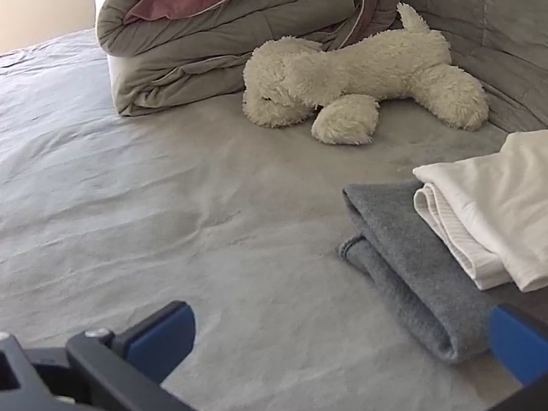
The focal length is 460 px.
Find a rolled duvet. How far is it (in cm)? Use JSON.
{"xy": [237, 24], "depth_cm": 67.7}
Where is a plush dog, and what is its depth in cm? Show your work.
Location: (366, 79)
Endpoints: (244, 91), (454, 65)
Size in pixels = √((454 - 244)² + (91 - 65)²) = 212 px
Physical size ≈ 28.4 cm
Depth = focal length · physical size / size in pixels = 460 · 28.4 / 212 = 61.6 cm
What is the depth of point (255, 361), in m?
0.308
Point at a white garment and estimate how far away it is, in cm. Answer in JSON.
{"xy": [537, 211], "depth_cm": 33.9}
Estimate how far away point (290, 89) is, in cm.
55.4
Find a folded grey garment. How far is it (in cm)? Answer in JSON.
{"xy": [408, 257], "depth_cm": 32.4}
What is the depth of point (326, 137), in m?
0.543
